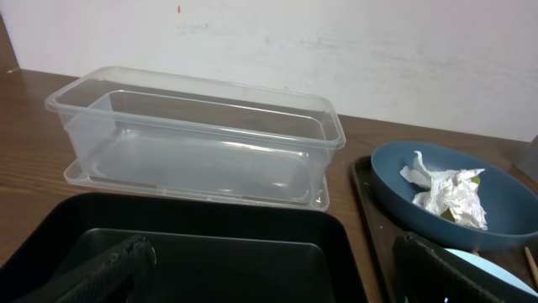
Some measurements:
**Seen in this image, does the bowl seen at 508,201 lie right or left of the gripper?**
Right

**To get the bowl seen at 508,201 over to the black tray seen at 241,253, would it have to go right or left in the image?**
Left

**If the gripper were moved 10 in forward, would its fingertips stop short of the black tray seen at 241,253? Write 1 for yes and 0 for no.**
0

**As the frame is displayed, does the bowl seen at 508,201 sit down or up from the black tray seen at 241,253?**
Up

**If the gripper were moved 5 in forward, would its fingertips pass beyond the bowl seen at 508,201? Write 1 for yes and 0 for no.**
0

